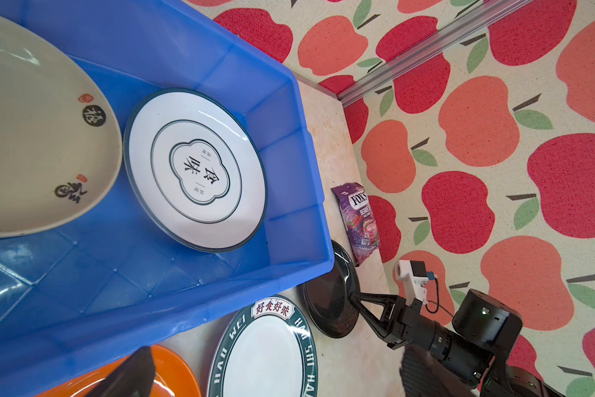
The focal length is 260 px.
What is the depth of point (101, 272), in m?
0.210
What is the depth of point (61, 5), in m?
0.186
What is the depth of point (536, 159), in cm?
52.2
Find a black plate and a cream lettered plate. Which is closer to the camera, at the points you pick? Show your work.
Black plate: pixel (326, 291), depth ≈ 44.0 cm
Cream lettered plate: pixel (22, 142), depth ≈ 18.3 cm
Comparison: 18.3 < 44.0
Closer to the camera: cream lettered plate
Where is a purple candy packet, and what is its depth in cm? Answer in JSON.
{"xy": [357, 213], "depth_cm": 55.5}
